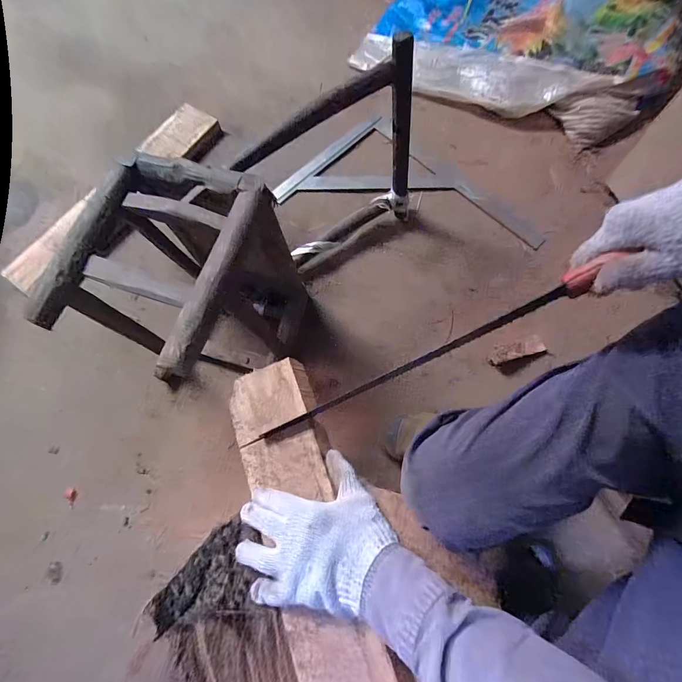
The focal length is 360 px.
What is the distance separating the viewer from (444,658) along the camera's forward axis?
26.2 centimetres

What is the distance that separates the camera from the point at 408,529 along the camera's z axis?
14.78 inches

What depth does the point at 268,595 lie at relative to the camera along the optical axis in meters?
0.392

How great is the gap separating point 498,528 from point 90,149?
1556mm

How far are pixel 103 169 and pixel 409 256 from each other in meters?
1.112

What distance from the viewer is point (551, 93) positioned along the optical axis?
0.953m

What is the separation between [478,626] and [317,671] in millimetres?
201

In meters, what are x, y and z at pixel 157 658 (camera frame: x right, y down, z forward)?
(-0.162, 0.280, 0.318)

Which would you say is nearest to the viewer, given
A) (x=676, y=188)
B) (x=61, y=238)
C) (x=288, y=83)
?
(x=676, y=188)

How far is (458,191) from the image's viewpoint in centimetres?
96.5

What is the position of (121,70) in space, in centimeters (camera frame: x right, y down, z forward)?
(-73.8, -91.0, 121.1)

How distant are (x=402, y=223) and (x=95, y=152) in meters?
1.087

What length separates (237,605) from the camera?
389 mm

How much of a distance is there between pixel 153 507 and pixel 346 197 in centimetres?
85.6

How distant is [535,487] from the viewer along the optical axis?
0.973ft

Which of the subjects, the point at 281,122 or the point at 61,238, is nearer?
the point at 61,238

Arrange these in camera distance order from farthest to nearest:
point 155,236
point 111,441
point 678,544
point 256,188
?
point 111,441 > point 155,236 > point 256,188 > point 678,544

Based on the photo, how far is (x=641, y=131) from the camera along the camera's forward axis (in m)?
0.924

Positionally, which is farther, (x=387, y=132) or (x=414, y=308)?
(x=387, y=132)

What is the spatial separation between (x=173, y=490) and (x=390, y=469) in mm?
447

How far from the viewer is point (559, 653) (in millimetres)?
258

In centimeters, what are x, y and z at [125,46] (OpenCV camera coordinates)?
(-70.0, -95.7, 117.0)

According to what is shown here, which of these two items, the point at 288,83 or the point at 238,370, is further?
the point at 288,83
